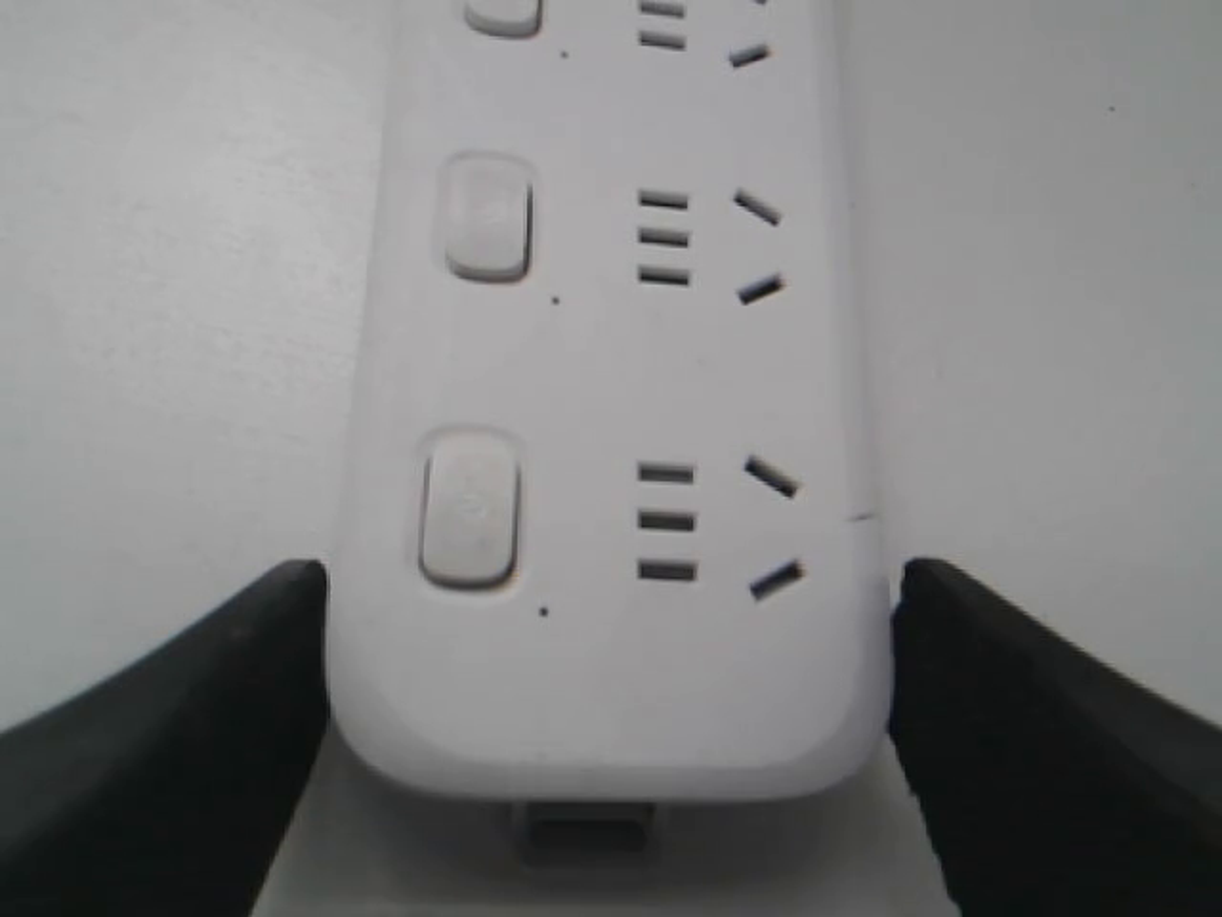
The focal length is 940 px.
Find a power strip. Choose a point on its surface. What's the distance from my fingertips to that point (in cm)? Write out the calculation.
Where the fingertips would meet: pixel (620, 666), depth ≈ 12.0 cm
Power strip: pixel (613, 587), depth ≈ 11.6 cm
Ahead = object depth − fingertip depth = 11.6 − 12.0 = -0.4 cm
Right of the fingertips ≈ -0.1 cm
Down from the fingertips ≈ -1.1 cm
Distance = √(ahead² + right² + down²) = √((-0.4)² + (-0.1)² + (-1.1)²) = 1.2 cm
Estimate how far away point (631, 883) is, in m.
0.13
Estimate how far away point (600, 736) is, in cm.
11.0
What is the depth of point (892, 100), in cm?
18.6
